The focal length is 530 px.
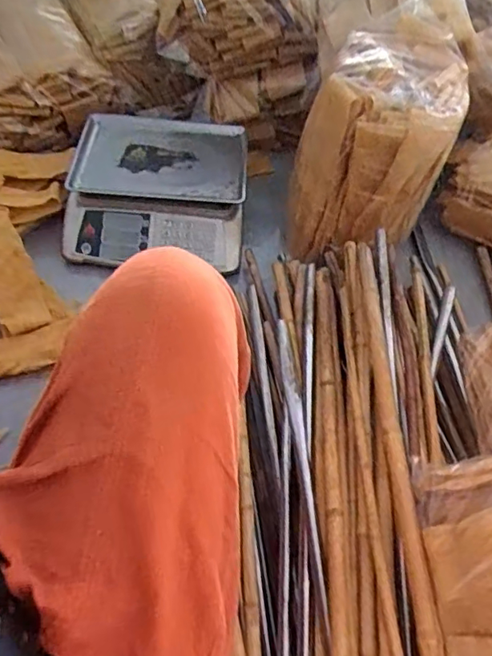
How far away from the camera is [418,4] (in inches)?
36.74

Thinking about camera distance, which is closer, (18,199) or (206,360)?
(206,360)

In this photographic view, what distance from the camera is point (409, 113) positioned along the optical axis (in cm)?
81.0

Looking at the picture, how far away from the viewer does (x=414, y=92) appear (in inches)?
30.96

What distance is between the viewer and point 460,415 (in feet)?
2.790

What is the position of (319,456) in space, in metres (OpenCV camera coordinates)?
(0.100, 0.175, 0.716)

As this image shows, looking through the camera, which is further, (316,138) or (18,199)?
(18,199)

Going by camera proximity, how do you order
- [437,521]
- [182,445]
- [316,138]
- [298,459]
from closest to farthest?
[182,445], [437,521], [298,459], [316,138]

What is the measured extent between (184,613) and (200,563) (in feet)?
0.112

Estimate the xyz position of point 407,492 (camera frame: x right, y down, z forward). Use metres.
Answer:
(0.193, 0.197, 0.628)

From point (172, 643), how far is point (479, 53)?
107.1 cm

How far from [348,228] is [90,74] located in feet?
2.112

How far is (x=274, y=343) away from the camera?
2.826 feet

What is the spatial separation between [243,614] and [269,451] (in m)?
0.227

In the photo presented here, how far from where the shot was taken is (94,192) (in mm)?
1016

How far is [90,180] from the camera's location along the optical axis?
1.044m

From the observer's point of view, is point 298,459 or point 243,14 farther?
point 243,14

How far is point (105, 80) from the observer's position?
1.122 metres

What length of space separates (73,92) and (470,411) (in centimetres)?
99.1

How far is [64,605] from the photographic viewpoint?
13.39 inches

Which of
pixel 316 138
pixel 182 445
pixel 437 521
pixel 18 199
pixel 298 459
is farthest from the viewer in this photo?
pixel 18 199

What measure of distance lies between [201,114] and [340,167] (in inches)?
17.16

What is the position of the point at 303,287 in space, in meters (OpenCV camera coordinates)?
(0.101, -0.071, 0.925)
